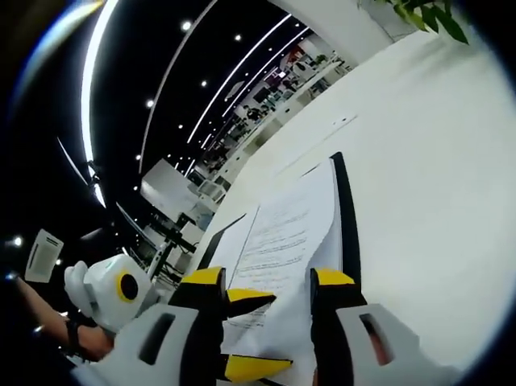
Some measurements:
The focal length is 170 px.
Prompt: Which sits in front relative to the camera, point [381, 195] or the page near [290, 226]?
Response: Point [381, 195].

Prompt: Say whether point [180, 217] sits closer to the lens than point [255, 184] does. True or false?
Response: False.

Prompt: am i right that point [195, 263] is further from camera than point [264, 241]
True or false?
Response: True.

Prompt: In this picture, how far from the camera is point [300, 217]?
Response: 22.5 cm.

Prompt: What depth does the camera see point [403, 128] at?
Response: 15.8 cm.

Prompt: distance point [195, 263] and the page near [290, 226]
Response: 46.0 cm.

